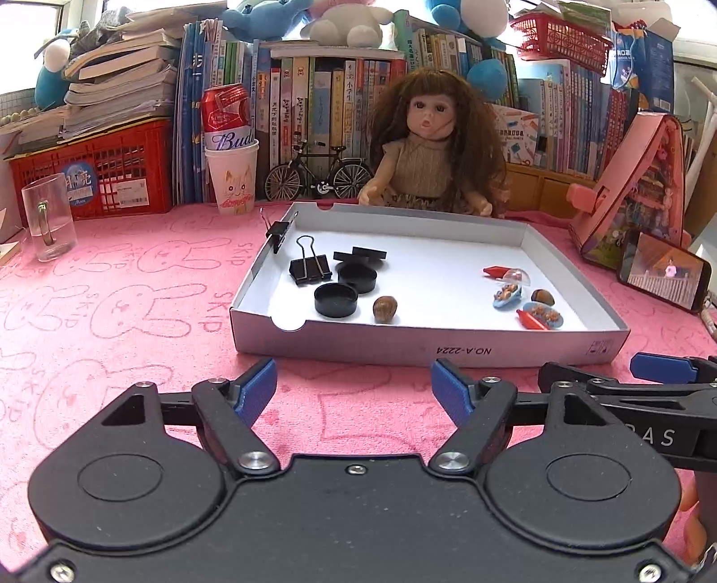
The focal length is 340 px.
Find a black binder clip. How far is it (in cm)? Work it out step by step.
Location: (307, 270)
Opposite edges: (290, 261), (326, 255)
Size in the image = sqrt((326 - 290)^2 + (261 - 255)^2) = 36 px
True size ≈ 3.3 cm
Distance = focal length * true size / size in the image = 340 * 3.3 / 36 = 31.2 cm
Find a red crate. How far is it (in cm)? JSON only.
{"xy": [135, 152], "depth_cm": 40.6}
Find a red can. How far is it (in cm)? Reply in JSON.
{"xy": [225, 106], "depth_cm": 36.1}
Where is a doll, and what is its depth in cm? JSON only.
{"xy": [434, 148], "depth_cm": 41.5}
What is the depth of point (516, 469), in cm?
5.2
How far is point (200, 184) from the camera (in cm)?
47.1
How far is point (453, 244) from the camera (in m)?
0.393
